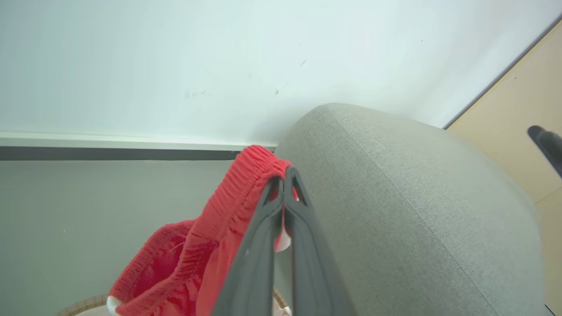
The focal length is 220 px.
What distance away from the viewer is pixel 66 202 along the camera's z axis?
386 millimetres

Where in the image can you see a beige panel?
[522, 118]

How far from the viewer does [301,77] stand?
1.834 ft

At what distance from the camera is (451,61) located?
78.5 centimetres

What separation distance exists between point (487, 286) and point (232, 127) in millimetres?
583

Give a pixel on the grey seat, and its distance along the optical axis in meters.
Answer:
(417,197), 0.339 meters

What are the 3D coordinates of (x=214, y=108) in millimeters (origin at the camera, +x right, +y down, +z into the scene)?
(-165, -143, 516)

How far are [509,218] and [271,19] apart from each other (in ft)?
2.030

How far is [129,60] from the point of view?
0.368m

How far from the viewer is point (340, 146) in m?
0.413

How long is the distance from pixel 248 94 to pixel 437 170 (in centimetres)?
44.6

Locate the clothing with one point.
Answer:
(228,211)

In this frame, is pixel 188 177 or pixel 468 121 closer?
pixel 188 177

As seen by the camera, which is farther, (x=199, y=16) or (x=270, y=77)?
(x=270, y=77)

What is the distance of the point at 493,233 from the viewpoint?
334mm

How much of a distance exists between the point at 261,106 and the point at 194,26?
0.788 feet

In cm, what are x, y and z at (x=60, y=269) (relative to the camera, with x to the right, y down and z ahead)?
(-36.2, 16.7, 32.2)

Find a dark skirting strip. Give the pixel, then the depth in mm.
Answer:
[109,154], 474 mm

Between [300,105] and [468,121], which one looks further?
[468,121]

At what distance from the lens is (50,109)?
1.192 feet

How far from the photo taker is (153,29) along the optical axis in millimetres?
350
